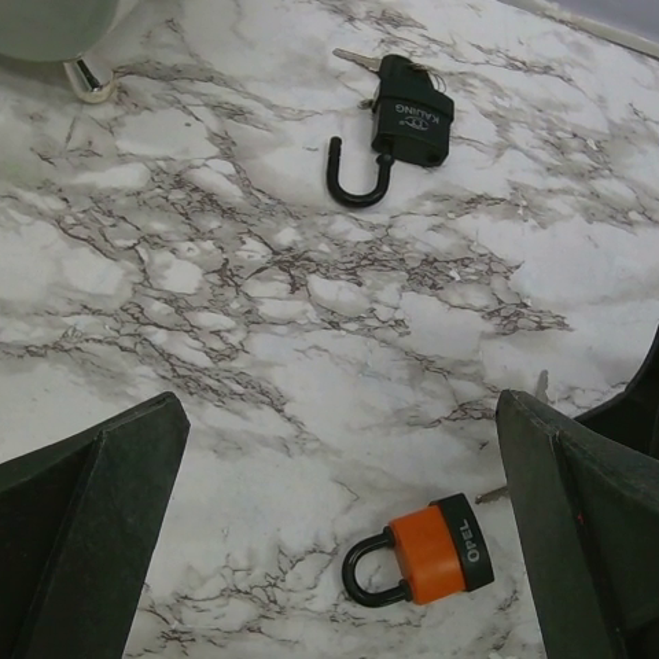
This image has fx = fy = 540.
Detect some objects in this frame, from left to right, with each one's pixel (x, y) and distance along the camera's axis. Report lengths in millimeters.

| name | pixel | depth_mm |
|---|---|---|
| metal key | [372, 65] | 409 |
| black padlock | [413, 120] | 363 |
| orange padlock | [441, 548] | 263 |

